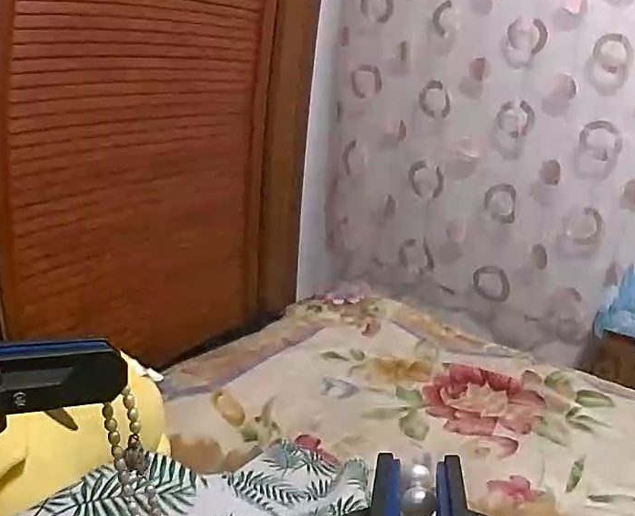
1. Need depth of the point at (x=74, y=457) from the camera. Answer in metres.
roughly 0.704 metres
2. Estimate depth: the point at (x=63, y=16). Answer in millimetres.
roughly 868 millimetres
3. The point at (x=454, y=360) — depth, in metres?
roughly 1.352 metres
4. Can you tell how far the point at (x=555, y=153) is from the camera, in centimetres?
roughly 190.2 centimetres
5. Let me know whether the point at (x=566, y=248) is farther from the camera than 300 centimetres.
no
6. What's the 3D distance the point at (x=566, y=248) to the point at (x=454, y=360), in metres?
roughly 0.882 metres
